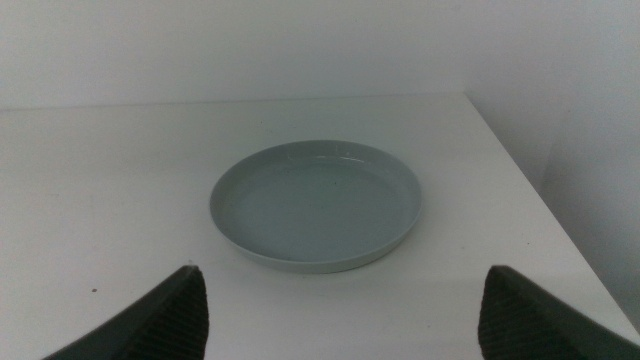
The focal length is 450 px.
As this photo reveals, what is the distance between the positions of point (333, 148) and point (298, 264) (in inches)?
6.75

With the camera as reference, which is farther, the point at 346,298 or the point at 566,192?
the point at 566,192

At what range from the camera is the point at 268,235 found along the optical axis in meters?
0.372

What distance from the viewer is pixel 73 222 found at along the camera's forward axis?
39.9 cm

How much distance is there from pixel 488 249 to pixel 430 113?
25.9 centimetres

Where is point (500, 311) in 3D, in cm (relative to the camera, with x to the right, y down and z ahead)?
(4.2, 3.1, 10.6)

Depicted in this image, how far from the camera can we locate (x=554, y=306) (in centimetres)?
9.3

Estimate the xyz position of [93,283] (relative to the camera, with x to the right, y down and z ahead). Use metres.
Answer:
(-0.168, 0.078, 0.338)

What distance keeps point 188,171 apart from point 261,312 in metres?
0.209

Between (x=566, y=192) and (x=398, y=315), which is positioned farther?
(x=566, y=192)

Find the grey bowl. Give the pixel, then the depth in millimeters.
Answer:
(315, 204), 406 millimeters

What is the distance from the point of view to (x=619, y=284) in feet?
1.711

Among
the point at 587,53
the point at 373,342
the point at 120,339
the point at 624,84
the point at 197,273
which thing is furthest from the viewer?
the point at 587,53

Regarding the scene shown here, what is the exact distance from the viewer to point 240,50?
588mm

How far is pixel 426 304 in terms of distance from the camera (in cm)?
31.4

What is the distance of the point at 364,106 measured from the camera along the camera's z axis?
0.600 m

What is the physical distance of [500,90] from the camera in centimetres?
62.7

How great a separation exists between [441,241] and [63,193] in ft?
1.157
